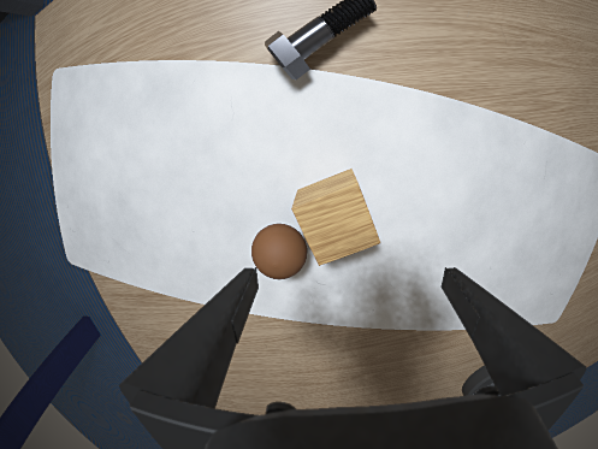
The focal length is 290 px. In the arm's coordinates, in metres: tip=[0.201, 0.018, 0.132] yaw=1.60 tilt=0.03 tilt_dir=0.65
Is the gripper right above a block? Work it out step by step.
Block: at (335, 217)
Where the gripper would land: (342, 214)
Error right in the picture ≈ -0.004 m
Error up in the picture ≈ -0.002 m
Picture right, in the arm's axes = (cos(yaw), sin(yaw)) = (cos(1.60), sin(1.60)) = (-0.029, 1.000)
Picture up, in the arm's axes = (-sin(yaw), cos(yaw)) = (-1.000, -0.029)
Move = error right * picture right + error up * picture up = -0.004 * (-0.029, 1.000) + (-0.002) * (-1.000, -0.029) = (0.002, -0.004) m
New position = tip + move = (0.201, 0.018) + (0.002, -0.004) = (0.203, 0.014) m
Length of the move = sqrt(0.002^2 + (-0.004)^2) = 0.004 m
Lined up (within 0.02 m)? 0.004 < 0.02, so yes
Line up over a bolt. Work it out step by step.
Bolt: at (318, 33)
Where the gripper would land: (342, 214)
Error right in the picture ≈ -0.016 m
Error up in the picture ≈ 0.116 m
Picture right, in the arm's axes = (cos(yaw), sin(yaw)) = (cos(1.60), sin(1.60)) = (-0.029, 1.000)
Picture up, in the arm's axes = (-sin(yaw), cos(yaw)) = (-1.000, -0.029)
Move = error right * picture right + error up * picture up = -0.016 * (-0.029, 1.000) + 0.116 * (-1.000, -0.029) = (-0.116, -0.019) m
New position = tip + move = (0.201, 0.018) + (-0.116, -0.019) = (0.085, -0.001) m
Length of the move = sqrt((-0.116)^2 + (-0.019)^2) = 0.118 m
Lined up to begin with (within 0.02 m)? 0.118 >= 0.02, so no
